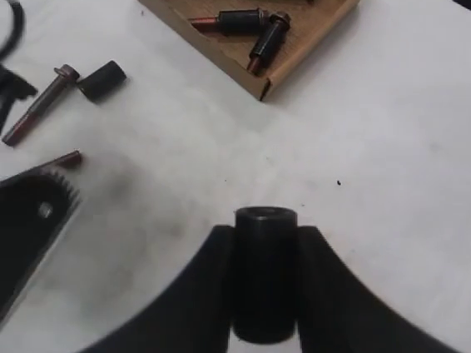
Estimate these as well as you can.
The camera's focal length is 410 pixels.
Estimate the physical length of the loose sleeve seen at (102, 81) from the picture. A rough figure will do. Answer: It's about 3 cm long.
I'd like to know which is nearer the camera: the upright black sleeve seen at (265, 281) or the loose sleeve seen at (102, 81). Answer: Looks like the upright black sleeve.
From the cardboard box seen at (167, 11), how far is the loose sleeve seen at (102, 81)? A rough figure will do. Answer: Roughly 8 cm in a straight line.
